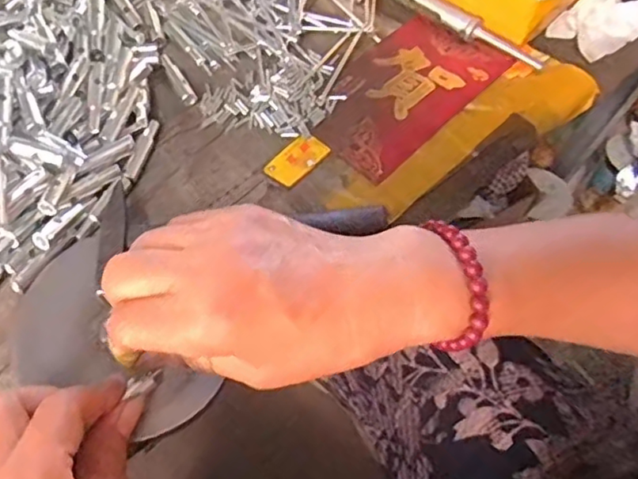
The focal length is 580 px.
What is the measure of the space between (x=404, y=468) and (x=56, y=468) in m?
0.32

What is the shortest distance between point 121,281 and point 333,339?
9.9 centimetres

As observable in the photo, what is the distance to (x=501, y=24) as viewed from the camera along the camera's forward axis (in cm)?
46.0

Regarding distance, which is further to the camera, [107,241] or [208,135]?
[208,135]

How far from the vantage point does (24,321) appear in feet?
1.06

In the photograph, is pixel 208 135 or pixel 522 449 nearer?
pixel 208 135

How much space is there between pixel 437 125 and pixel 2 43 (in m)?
0.31

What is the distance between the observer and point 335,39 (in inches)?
18.23

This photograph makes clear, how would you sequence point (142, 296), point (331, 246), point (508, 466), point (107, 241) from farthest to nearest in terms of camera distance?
1. point (508, 466)
2. point (107, 241)
3. point (331, 246)
4. point (142, 296)

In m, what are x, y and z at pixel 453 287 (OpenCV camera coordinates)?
(0.059, 0.021, 0.275)

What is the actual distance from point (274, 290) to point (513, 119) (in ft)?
0.85

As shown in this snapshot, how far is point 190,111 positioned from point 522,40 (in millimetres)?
260

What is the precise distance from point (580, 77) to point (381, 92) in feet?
0.49

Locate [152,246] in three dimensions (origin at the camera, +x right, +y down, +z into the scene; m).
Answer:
(-0.079, 0.003, 0.268)

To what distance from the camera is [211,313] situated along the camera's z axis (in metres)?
0.24

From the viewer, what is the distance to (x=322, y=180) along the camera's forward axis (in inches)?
15.66

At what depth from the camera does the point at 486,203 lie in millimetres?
802

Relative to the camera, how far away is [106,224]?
0.34 meters

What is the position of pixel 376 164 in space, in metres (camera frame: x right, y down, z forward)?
(0.037, -0.053, 0.406)

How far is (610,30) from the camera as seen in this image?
468 millimetres

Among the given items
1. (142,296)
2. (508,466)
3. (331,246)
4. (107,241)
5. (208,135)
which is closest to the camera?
(142,296)

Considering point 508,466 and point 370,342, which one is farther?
point 508,466

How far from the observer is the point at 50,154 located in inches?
13.39
